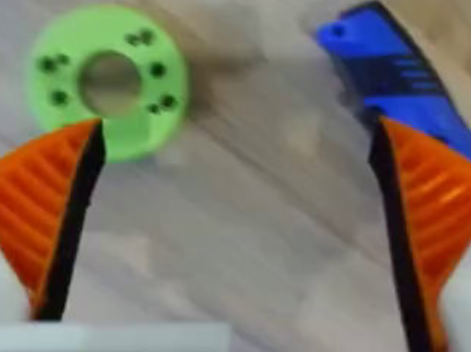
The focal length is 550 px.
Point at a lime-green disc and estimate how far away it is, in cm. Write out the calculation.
Pixel: (98, 30)
Endpoints: (34, 44), (184, 113)
Size in pixels = sqrt((184 - 34)^2 + (113 - 44)^2) = 165 px
Physical size ≈ 9.1 cm
Depth = focal length * physical size / size in pixels = 550 * 9.1 / 165 = 30.3 cm
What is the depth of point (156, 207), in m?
0.339
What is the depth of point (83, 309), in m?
0.339
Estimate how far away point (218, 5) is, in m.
0.332
